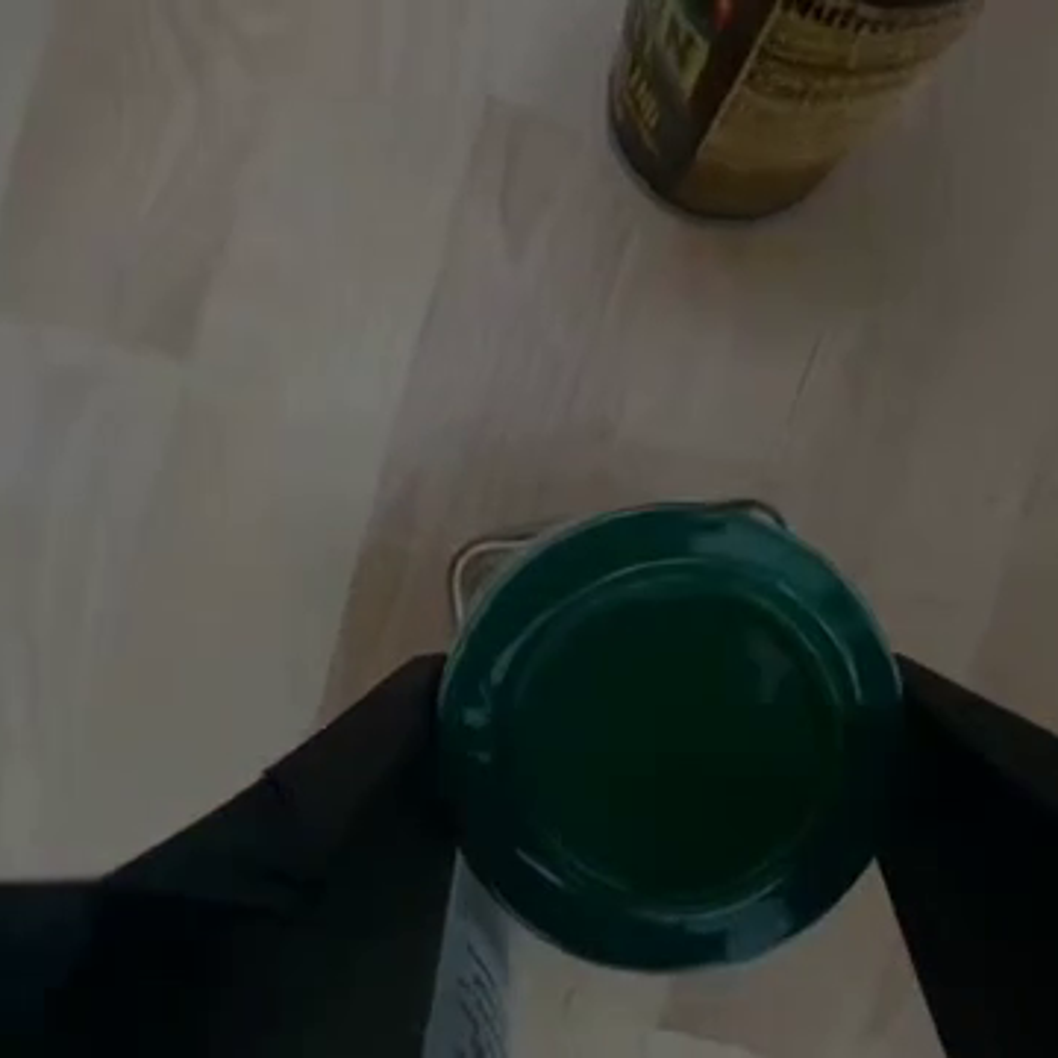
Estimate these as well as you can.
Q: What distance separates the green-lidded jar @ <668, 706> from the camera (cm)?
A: Approx. 8.9 cm
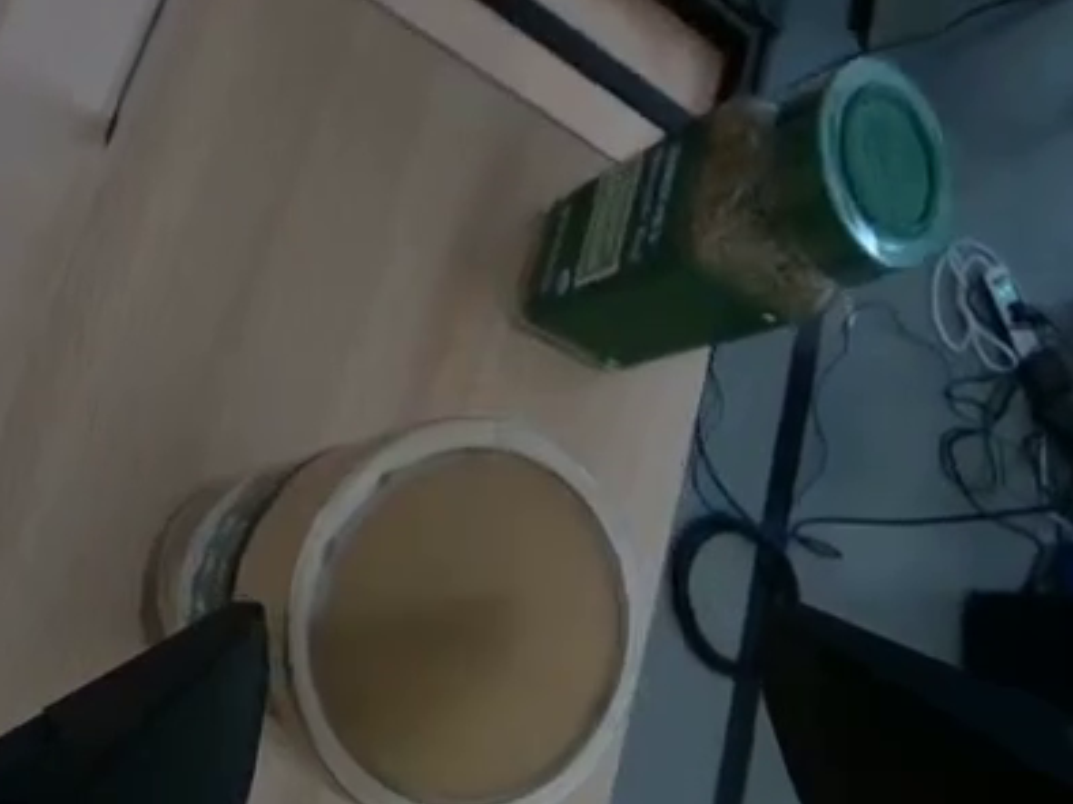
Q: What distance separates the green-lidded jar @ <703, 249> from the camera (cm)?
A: Approx. 19.9 cm
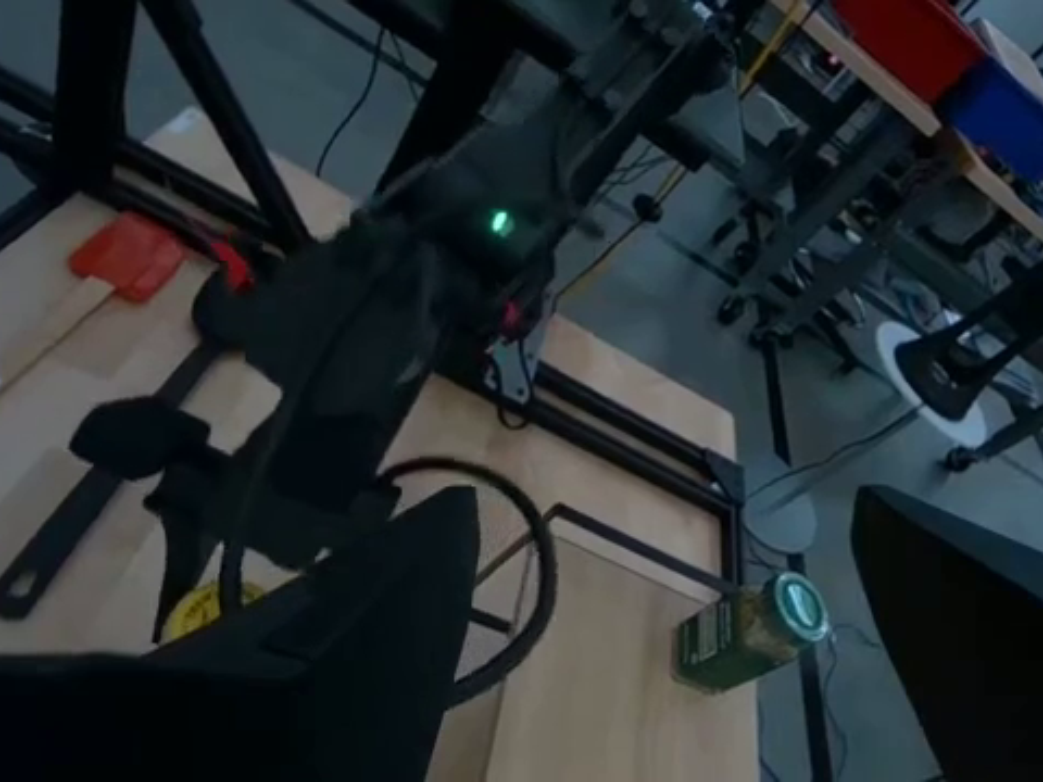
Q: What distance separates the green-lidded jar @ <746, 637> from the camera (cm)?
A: Approx. 43.8 cm
